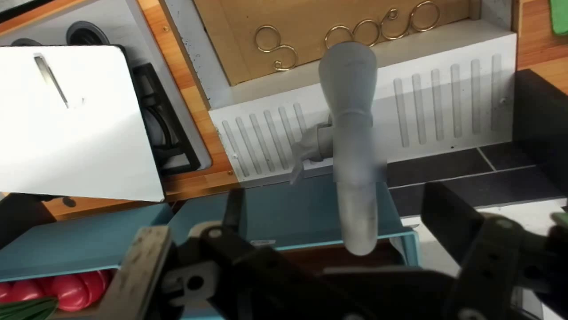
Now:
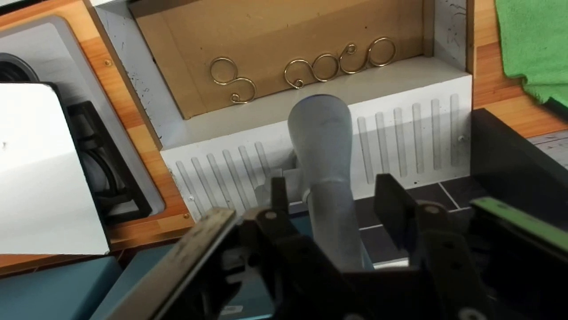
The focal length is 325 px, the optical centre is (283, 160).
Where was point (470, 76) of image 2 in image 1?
[515, 35]
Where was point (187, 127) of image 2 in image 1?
[233, 92]
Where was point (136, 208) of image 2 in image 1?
[187, 162]
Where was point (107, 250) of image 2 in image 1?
[162, 198]
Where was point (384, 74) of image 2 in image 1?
[425, 38]
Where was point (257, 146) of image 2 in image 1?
[296, 106]
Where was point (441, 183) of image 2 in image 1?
[480, 148]
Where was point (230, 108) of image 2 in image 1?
[273, 75]
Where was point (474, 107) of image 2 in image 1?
[518, 68]
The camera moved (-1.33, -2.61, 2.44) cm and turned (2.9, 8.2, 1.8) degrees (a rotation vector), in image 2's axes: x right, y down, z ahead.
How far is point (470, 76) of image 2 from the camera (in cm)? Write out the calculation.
Match in image 1: (515, 35)
Lens distortion: small
Without the rotation = (515, 35) rotated by (-2.9, -8.2, -1.8) degrees = (444, 57)
Disparity in x = 444 − 470 = -26 px
Pixels from centre = 444 − 283 = 161 px
Depth = (focal length × move right − pixels from centre × move ahead) / disparity = (325 × (-1.33) − 161 × 2.44) / (-26) = (-432.25 − 392.84) / (-26) = -825.09 / (-26) = 31.7 cm
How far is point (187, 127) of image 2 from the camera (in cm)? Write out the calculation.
Match in image 1: (233, 92)
Lens distortion: small
Without the rotation = (233, 92) rotated by (-2.9, -8.2, -1.8) degrees = (183, 109)
Disparity in y = 109 − 127 = -18 px
Pixels from centre = 109 − 160 = -51 px
Depth = (focal length × move down − pixels from centre × move ahead) / disparity = (325 × (-2.61) − (-51) × 2.44) / (-18) = (-848.25 − (-124.44)) / (-18) = -723.81 / (-18) = 40.2 cm
